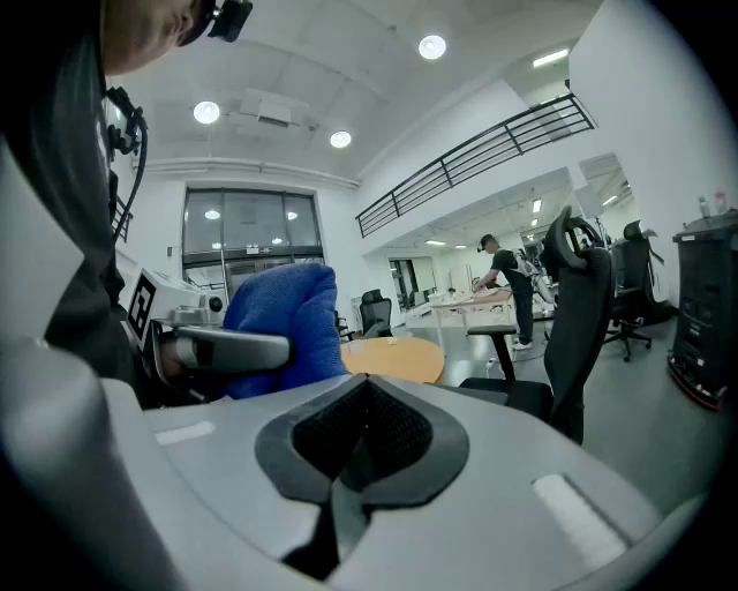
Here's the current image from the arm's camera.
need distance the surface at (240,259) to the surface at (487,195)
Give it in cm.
Looks like 522.0 cm.
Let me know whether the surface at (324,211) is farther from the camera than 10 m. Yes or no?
no
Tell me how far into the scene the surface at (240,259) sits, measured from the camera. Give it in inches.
Approximately 134.6 in.
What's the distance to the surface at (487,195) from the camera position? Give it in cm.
Depth: 257.3 cm.
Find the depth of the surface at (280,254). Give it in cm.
Close to 400.4 cm.
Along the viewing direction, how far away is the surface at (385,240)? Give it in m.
It's about 4.551 m away.
